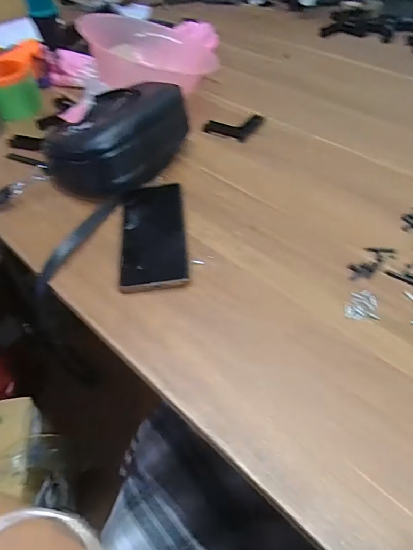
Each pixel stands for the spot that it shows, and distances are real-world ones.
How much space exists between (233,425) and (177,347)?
0.086m

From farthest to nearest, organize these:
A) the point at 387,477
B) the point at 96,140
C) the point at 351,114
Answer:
the point at 351,114 > the point at 96,140 > the point at 387,477

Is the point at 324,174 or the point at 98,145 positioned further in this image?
the point at 324,174

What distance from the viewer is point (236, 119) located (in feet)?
2.017

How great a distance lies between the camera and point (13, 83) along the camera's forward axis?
2.082 feet

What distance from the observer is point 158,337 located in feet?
1.225

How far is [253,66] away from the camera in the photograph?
0.763 metres

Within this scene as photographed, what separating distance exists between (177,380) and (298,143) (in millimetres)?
400

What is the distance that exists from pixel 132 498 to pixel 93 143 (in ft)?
1.386

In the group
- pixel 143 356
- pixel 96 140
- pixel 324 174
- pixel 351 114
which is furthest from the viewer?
pixel 351 114

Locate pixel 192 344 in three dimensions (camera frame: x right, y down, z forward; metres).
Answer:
(-0.013, 0.065, 0.371)

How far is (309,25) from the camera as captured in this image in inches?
33.48

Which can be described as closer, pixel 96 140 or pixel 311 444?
pixel 311 444

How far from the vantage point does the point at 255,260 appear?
433 millimetres

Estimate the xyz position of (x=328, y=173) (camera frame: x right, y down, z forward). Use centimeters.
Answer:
(16.6, -13.8, 53.9)

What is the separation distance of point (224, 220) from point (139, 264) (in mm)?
400

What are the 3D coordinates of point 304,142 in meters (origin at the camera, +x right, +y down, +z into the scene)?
(0.143, -0.195, 0.581)

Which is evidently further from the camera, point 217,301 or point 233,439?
point 217,301

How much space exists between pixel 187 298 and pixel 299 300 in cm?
11.3

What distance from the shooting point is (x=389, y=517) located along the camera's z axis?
0.274m

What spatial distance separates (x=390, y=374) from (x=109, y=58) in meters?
0.584

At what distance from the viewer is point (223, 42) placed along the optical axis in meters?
0.826

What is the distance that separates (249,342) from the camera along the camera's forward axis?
1.225 feet
